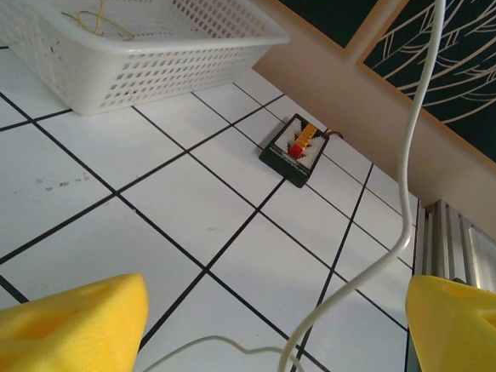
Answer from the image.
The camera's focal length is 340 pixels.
1. Need the left-right offset of the white basket seen at x=153, y=65 wrt the fingertips. Use a full sentence.
The left/right gap between the gripper fingers and the white basket seen at x=153, y=65 measures 4.4 inches left.
2. up or down, end-effector frame, gripper line to the white basket seen at x=153, y=65, how far
Use a full sentence.
To line the gripper up with the white basket seen at x=153, y=65 in its own frame, it must move 0.8 inches up.
3. Determine if the end effector, advanced 5 inches along its pointing direction, would still be short of the white basket seen at x=153, y=65. Reply YES or NO.
YES
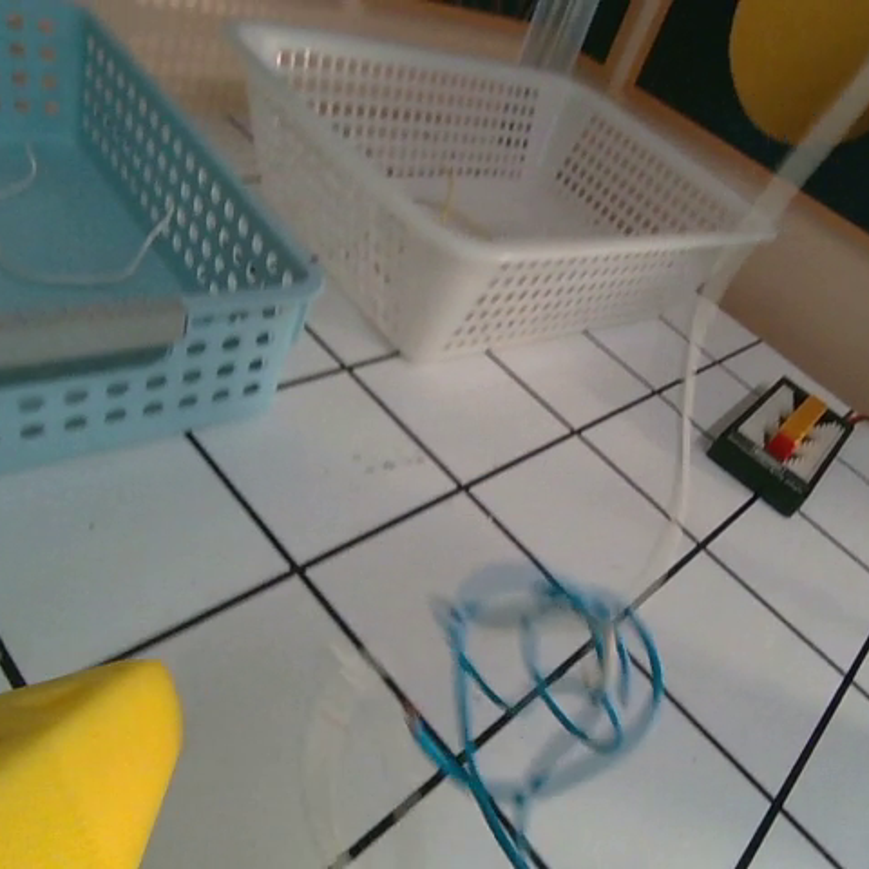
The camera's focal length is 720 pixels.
4. Need the left-right offset of the small black tray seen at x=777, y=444 wrt the fingertips. Use a full sentence.
The left/right gap between the gripper fingers and the small black tray measures 6.6 inches right.
5. Determine if the end effector, advanced 29 inches along its pointing direction, would still be short of the small black tray. Reply YES or NO.
NO
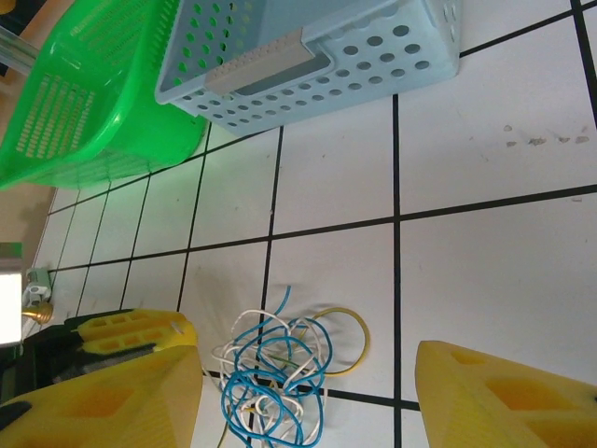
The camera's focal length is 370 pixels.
6. Determine if the end effector, advanced 20 inches along its pointing direction, would still be short of the blue basket seen at x=308, y=75. Reply YES or NO.
NO
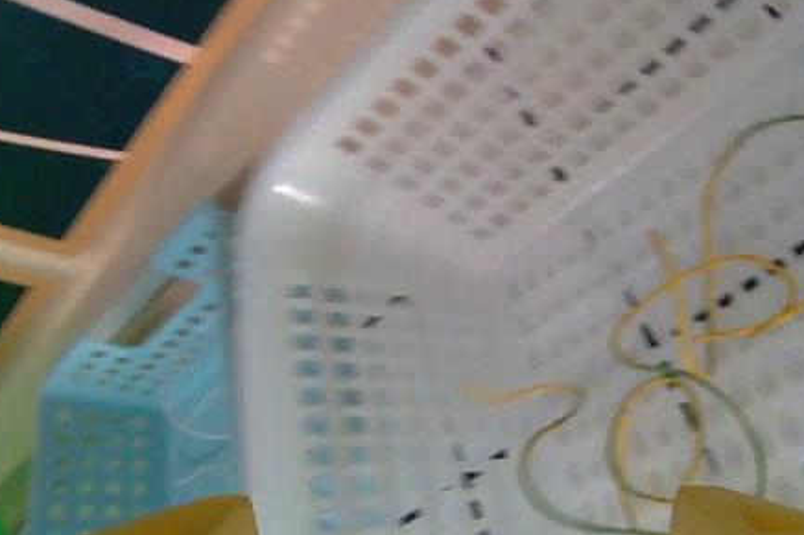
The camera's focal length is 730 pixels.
7. Determine if the end effector, advanced 17 inches along its pointing direction, would still be short of the white basket seen at x=410, y=181. Reply YES or NO.
NO
